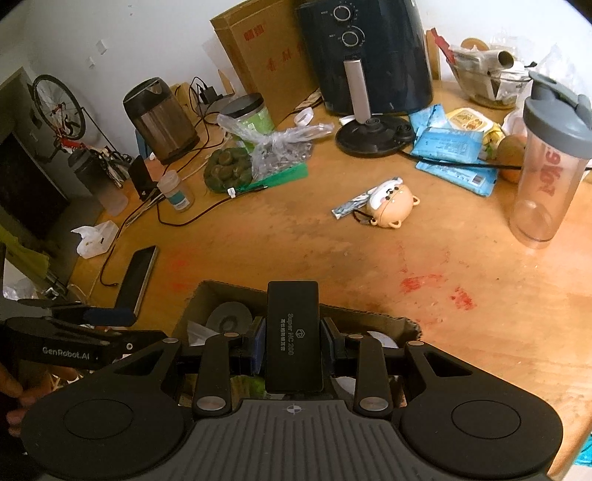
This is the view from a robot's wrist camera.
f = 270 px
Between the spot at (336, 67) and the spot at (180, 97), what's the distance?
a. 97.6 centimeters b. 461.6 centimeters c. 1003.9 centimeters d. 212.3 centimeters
a.
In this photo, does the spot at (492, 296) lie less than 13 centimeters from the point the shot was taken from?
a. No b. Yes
a.
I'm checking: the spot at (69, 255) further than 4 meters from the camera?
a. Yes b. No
b.
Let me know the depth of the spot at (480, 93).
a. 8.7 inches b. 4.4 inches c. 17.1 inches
c.
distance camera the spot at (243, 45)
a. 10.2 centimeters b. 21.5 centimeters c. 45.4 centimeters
c.
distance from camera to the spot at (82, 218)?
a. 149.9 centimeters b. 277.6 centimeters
b.
